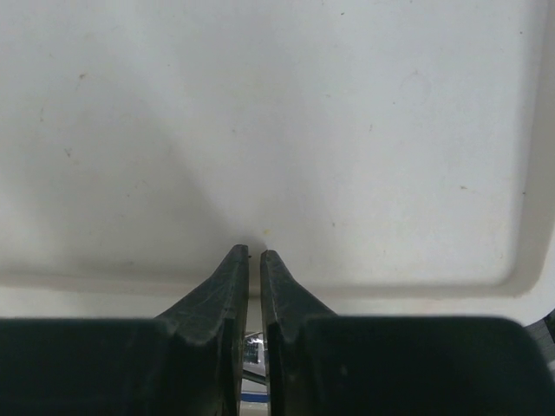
> In this picture, how far from the camera is pixel (391,231)?
6.0 inches
> Quick check: how far is pixel (360,277) from pixel (88,52)?
5.3 inches
> Report the depth value at pixel (244,253).
5.3 inches
> Depth of pixel (88,52) from the viewer?
5.2 inches
> Say how far pixel (221,117) is from pixel (244,253).
2.1 inches
> If I'm looking through this camera, how far away is pixel (115,184)?
5.5 inches
> What's the spatial distance between pixel (115,184) and pixel (391,231)?
4.3 inches
> distance from camera to pixel (360,277)?
6.1 inches
